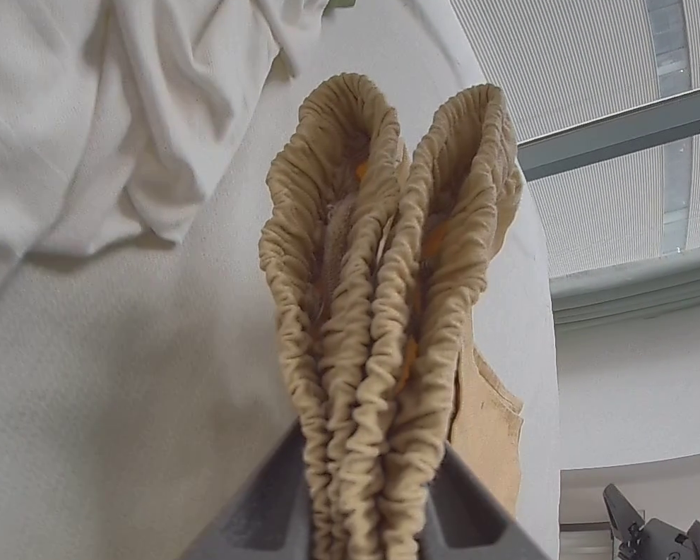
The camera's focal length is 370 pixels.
(1) What's the z-distance of pixel [567, 498] from the camera in centimetres?
Solution: 186.2 centimeters
(2) camera-to-pixel [619, 376] minus camera-to-pixel [195, 78] in centimetres?
Solution: 152.9 centimeters
(3) the depth at pixel [227, 255] in centimetres?
Solution: 14.3 centimeters
(4) Estimate the camera's range to pixel [664, 66]. Answer in centimetres.
Solution: 87.1 centimeters
(5) How far into the scene is pixel [411, 62], counting from the camera in centimetres?
Solution: 35.7 centimeters
(6) So how far away from us is pixel [632, 445] in this picture in centimetres?
Solution: 146.0 centimeters
(7) Estimate, in the real 3D scene, the distance from pixel [664, 66] to pixel [411, 62]. Answer in centimetres.
Solution: 124.1 centimeters
(8) what's the real distance pixel [195, 78] to pixel [632, 445]
Answer in centimetres.
Solution: 216.8 centimeters
